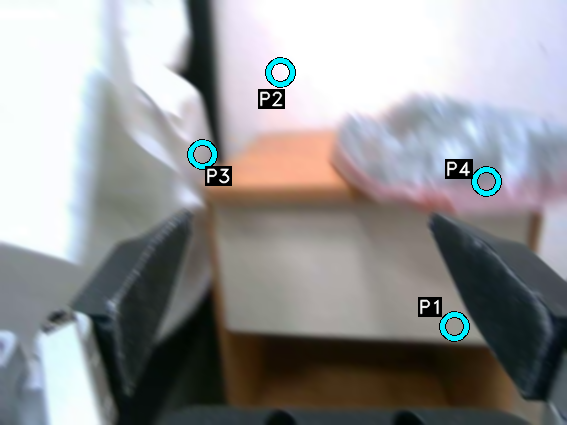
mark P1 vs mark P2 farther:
Mark P2
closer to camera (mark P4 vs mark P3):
Mark P4
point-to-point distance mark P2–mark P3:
22.4 cm
